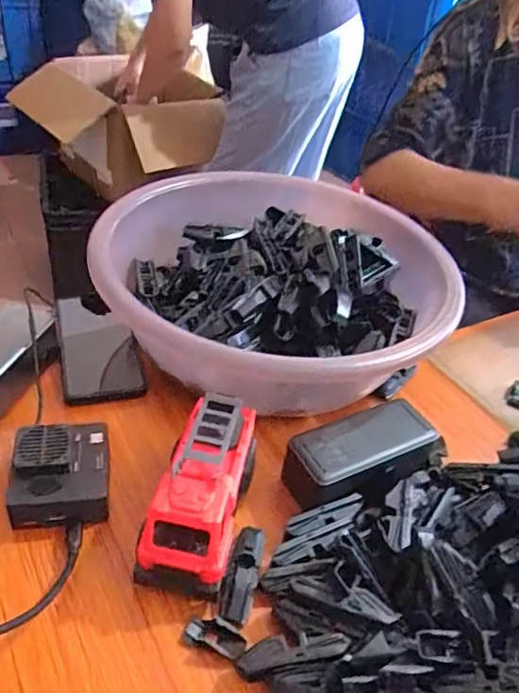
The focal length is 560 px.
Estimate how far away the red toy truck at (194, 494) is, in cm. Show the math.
Edges: (226, 396), (171, 589)
Physical span ≈ 14.8 cm
Apparent span = √((226 − 171)² + (589 − 396)²) = 201 px
Distance from the camera = focal length × physical span ÷ apparent span = 560 × 14.8 ÷ 201 = 41.2 cm
